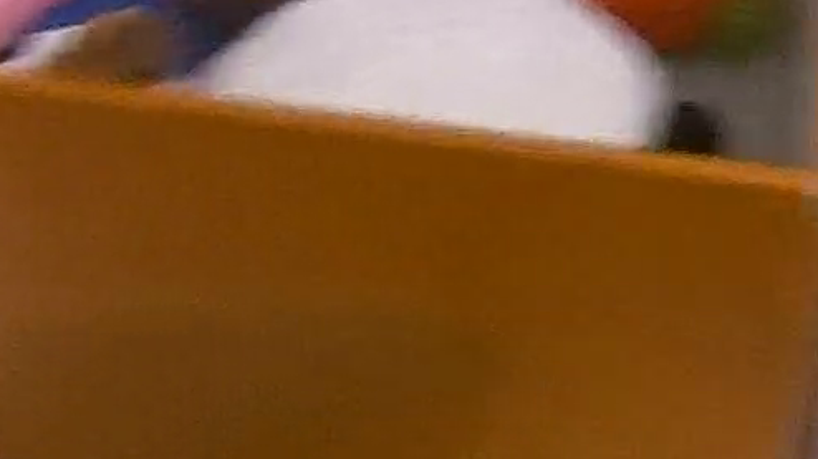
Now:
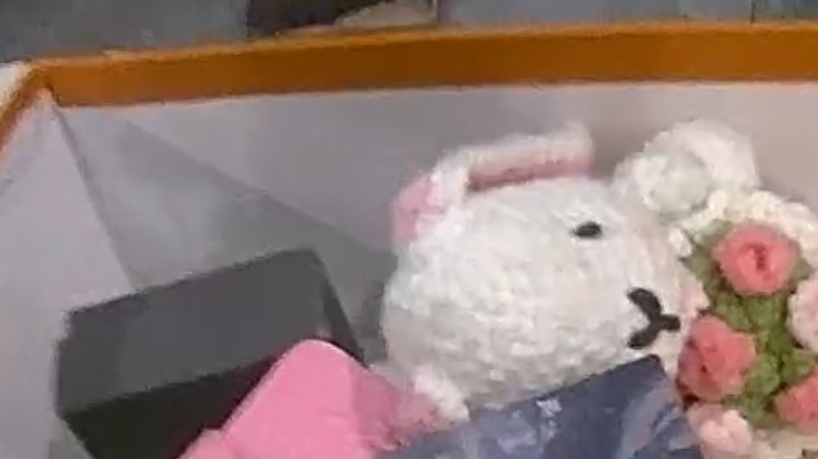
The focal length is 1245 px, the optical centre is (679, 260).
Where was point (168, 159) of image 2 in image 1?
out of view
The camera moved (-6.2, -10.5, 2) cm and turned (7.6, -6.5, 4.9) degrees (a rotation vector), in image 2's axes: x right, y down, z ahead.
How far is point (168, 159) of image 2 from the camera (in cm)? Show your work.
In image 1: out of view, so can't triangulate
Depth ≈ 30.5 cm
